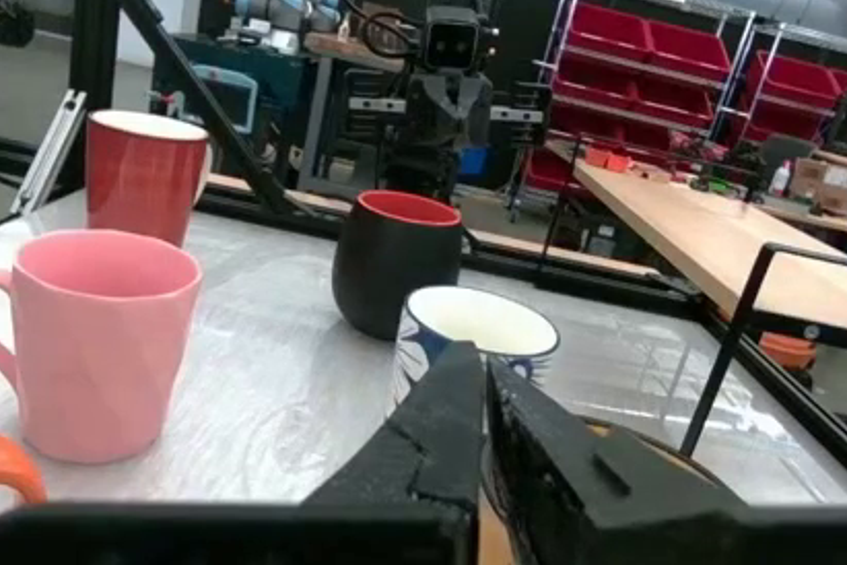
**Which side edge, right or left, would the pink mug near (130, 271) leave the frame through if it took the shortest horizontal path out?**
Left.

**Suppose another picture is butted against this photo's left edge. Is the pink mug nearer that shared border than the opposite edge?**
Yes.

